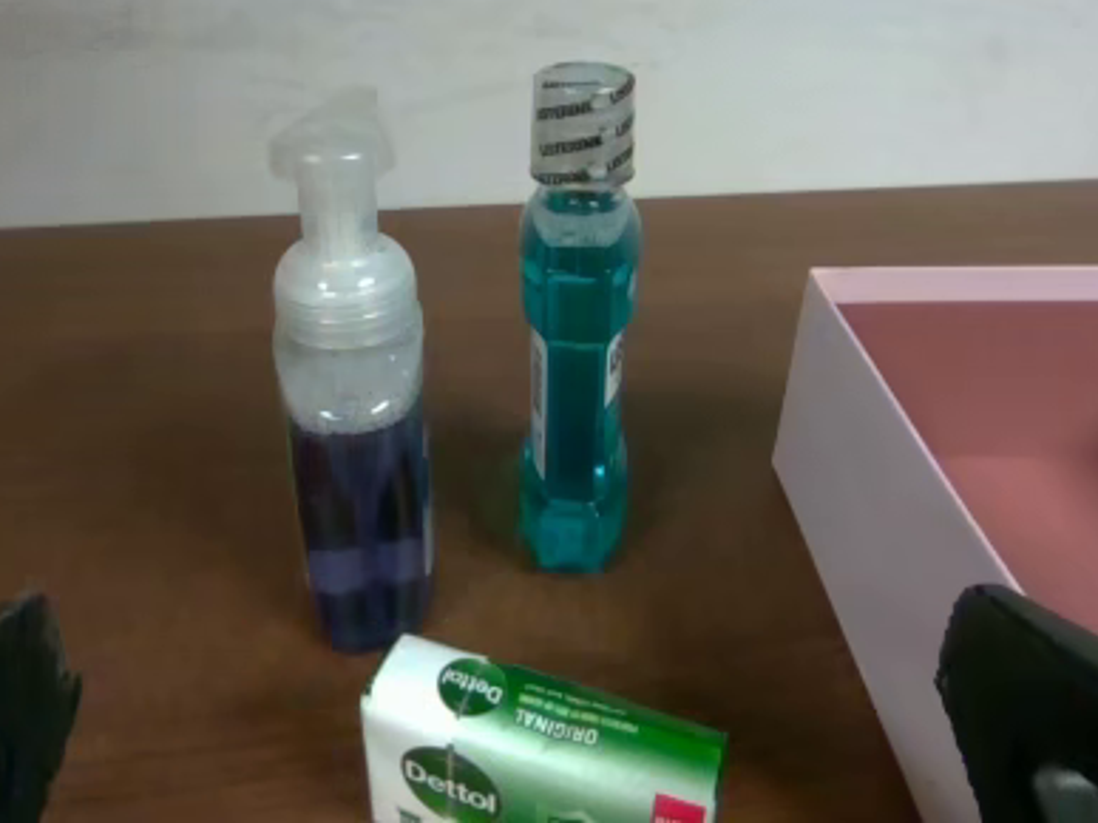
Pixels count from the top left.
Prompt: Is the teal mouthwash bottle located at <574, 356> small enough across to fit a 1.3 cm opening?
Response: No

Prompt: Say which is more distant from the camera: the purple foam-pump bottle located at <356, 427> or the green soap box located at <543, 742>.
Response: The purple foam-pump bottle

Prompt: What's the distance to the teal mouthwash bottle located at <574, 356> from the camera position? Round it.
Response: Around 0.29 m

